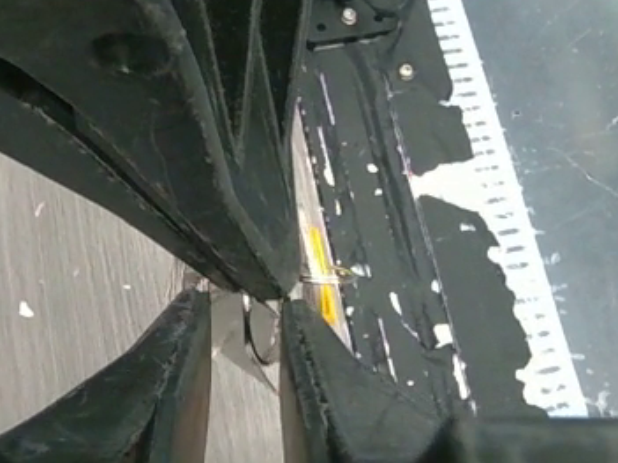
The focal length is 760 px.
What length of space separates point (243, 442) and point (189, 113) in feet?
1.244

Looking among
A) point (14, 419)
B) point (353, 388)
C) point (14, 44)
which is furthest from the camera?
point (14, 419)

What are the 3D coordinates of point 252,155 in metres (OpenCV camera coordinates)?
(-0.009, -0.013, 0.125)

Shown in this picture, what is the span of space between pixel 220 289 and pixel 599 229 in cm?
40.5

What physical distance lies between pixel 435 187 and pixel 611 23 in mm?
181

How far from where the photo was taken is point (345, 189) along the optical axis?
49.3 cm

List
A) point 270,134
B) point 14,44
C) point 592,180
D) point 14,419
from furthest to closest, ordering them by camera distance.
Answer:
point 592,180 > point 14,419 > point 270,134 > point 14,44

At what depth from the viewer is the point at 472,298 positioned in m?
0.478

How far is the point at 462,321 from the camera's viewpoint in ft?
1.551

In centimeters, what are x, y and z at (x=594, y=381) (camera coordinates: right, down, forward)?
(17.0, 8.9, 47.0)

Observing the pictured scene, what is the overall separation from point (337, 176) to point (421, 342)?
0.117 metres

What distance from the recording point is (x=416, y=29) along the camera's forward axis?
1.738 ft

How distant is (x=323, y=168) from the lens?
1.629 feet

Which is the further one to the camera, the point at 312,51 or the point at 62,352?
the point at 312,51

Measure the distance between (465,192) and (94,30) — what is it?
0.443 metres

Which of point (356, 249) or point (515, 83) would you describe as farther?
point (515, 83)

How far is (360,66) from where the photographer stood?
0.519m

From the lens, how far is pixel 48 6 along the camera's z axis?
0.215ft

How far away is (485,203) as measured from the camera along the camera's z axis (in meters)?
0.497

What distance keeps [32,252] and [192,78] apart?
412 mm

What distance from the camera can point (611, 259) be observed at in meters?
0.493

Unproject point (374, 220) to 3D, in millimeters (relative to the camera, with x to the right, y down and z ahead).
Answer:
(40, -7, 488)

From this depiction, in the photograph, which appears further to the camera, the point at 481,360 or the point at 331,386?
the point at 481,360
